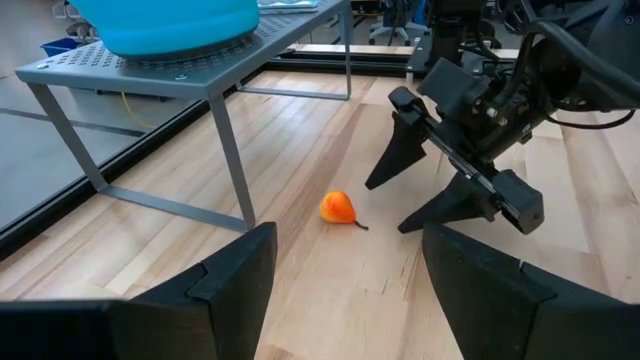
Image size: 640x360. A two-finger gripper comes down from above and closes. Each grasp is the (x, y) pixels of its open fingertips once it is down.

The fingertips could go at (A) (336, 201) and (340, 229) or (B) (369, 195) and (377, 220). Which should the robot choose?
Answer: A

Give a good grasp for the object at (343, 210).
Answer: [[308, 203], [374, 227]]

